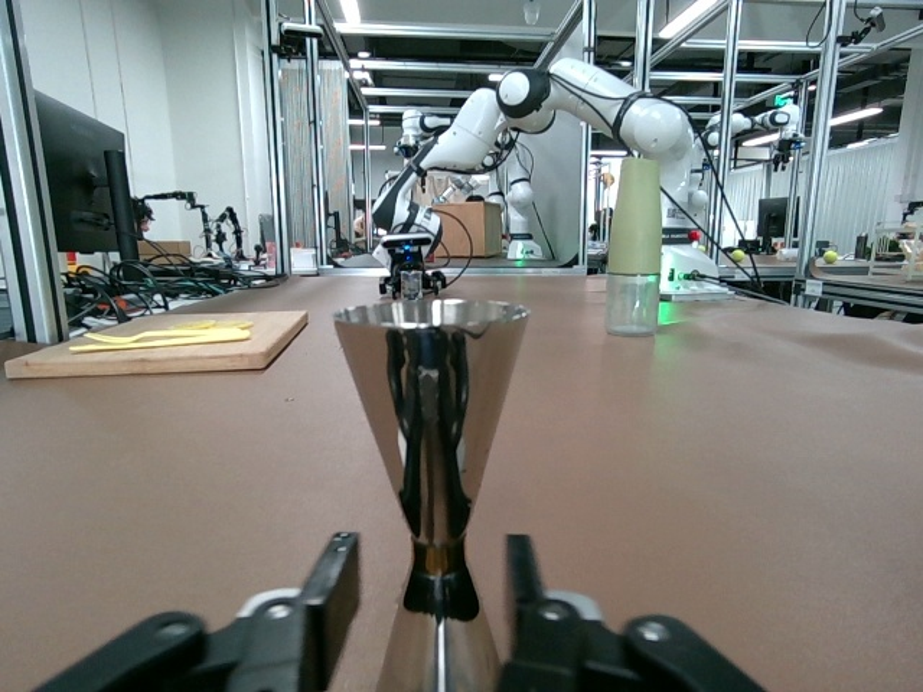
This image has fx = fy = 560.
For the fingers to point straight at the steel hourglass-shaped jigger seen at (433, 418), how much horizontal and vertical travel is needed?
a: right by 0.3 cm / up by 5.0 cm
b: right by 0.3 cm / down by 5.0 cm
a

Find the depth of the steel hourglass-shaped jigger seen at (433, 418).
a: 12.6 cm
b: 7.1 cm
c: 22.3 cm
a

